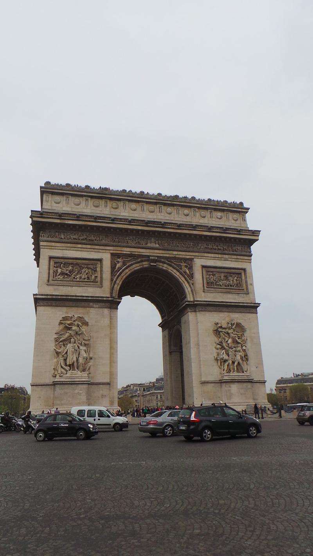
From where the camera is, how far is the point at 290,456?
9.99 metres

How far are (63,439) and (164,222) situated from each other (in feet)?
58.8

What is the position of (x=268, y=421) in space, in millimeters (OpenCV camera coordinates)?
(7074, 9055, 25703)

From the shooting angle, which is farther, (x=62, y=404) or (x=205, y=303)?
(x=205, y=303)

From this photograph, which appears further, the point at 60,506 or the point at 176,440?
the point at 176,440

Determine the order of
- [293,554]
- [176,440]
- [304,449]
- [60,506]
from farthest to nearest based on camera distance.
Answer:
[176,440]
[304,449]
[60,506]
[293,554]

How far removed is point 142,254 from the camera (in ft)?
100

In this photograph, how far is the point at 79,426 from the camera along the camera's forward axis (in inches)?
671

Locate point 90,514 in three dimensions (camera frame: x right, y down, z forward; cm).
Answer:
(-84, 305, 526)

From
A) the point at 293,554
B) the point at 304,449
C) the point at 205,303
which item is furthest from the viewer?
the point at 205,303

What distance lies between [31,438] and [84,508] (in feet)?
48.6

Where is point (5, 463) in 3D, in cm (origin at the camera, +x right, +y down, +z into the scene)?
(-370, 456, 1000)

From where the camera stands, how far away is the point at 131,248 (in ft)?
99.9

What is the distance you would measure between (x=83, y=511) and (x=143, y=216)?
88.6ft

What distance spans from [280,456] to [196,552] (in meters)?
6.76

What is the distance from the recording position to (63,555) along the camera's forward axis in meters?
3.95

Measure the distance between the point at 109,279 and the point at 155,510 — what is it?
2417 centimetres

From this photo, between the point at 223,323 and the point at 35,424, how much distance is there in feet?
48.6

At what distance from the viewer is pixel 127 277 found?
31000mm

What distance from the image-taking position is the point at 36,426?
678 inches

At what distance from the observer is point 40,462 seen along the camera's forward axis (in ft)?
33.1

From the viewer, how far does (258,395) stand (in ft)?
96.7
